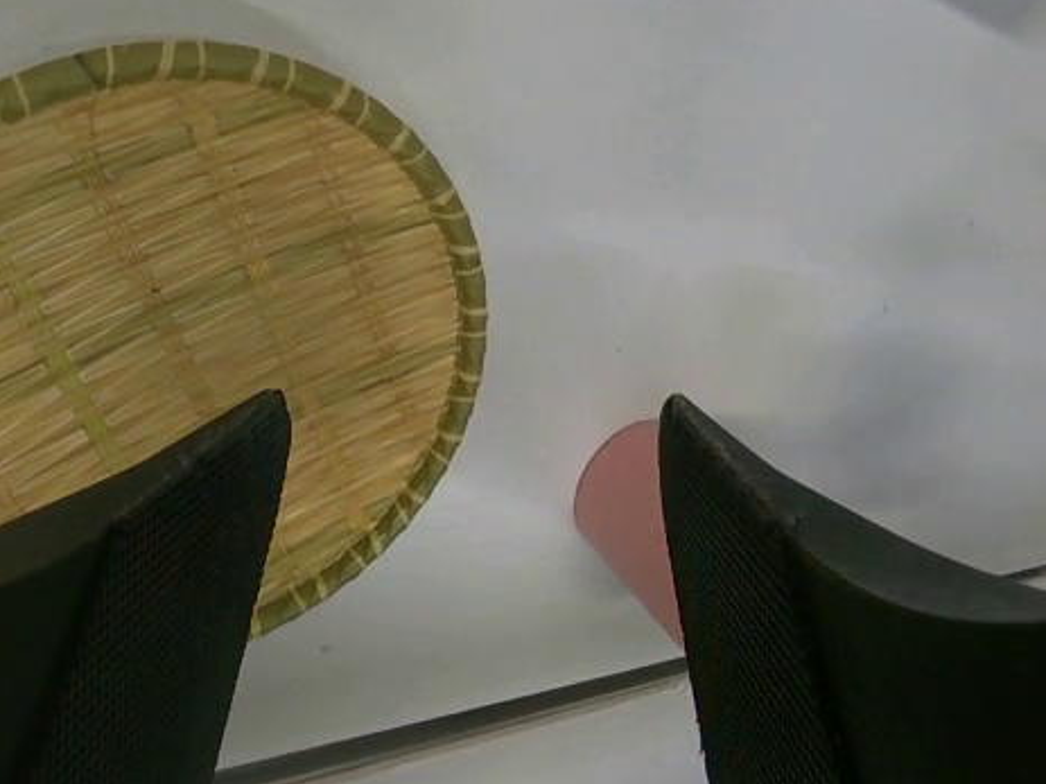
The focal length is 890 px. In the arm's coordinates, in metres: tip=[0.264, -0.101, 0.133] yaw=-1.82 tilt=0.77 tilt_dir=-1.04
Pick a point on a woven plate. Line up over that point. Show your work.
Woven plate: pixel (129, 240)
Going straight down, the gripper lands at: (243, 241)
Error right in the picture ≈ -0.028 m
Error up in the picture ≈ 0.005 m
Picture right, in the arm's axes = (cos(yaw), sin(yaw)) = (cos(-1.82), sin(-1.82)) = (-0.247, -0.969)
Picture up, in the arm's axes = (-sin(yaw), cos(yaw)) = (0.969, -0.247)
Move = error right × picture right + error up × picture up = -0.028 × (-0.247, -0.969) + 0.005 × (0.969, -0.247) = (0.012, 0.026) m
New position = tip + move = (0.264, -0.101) + (0.012, 0.026) = (0.276, -0.075) m
Length of the move = √(0.012² + 0.026²) = 0.029 m
Lined up before moving (within 0.02 m)? 0.029 ≥ 0.02, so no
